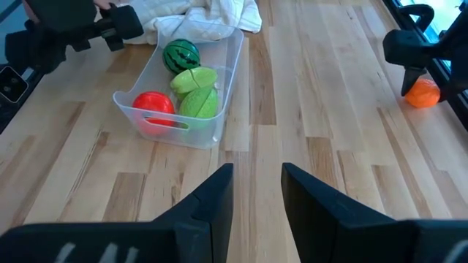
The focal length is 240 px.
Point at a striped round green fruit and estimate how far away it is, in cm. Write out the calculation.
Location: (180, 54)
Endpoints: (163, 61), (197, 49)
Size in the image = √((197 − 163)² + (61 − 49)²) = 36 px
True size ≈ 5.9 cm
Distance = focal length × true size ÷ size in the image = 240 × 5.9 ÷ 36 = 39.3 cm
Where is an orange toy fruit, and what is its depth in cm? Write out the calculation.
Location: (423, 95)
Endpoints: (413, 86), (436, 104)
Size in the image = √((436 − 413)² + (104 − 86)²) = 29 px
True size ≈ 4.6 cm
Distance = focal length × true size ÷ size in the image = 240 × 4.6 ÷ 29 = 38.1 cm
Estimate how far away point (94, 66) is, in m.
0.43
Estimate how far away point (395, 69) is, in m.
0.47
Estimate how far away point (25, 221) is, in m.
0.27
